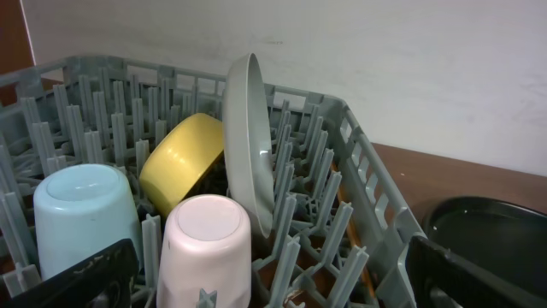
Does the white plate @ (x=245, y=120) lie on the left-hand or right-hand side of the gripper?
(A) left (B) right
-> A
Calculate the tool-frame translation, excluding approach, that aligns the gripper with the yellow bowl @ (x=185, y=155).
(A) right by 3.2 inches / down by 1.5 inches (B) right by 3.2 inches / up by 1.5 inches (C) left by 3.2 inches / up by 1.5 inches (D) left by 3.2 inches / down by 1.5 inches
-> D
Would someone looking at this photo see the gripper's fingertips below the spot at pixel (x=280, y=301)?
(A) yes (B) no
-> B
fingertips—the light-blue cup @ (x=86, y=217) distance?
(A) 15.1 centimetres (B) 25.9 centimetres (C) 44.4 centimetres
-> A
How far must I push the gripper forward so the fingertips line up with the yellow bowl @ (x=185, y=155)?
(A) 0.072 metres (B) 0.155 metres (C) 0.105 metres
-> B
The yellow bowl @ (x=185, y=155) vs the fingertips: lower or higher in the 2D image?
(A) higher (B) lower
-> A
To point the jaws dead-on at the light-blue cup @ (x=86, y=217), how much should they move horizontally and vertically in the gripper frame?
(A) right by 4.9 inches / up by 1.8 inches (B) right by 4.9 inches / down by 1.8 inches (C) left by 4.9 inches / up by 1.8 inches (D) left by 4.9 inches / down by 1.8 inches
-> D
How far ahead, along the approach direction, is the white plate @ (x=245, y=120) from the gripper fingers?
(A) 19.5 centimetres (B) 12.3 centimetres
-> B
